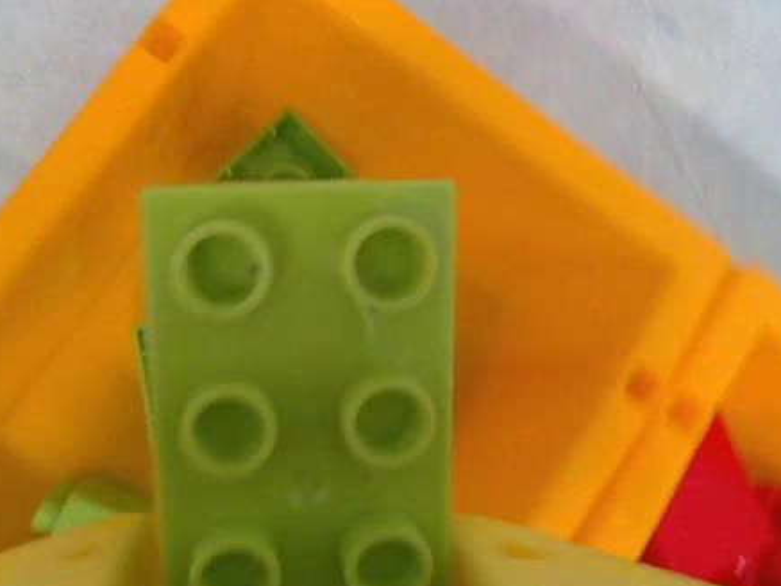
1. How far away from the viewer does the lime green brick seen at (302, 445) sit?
7.3cm
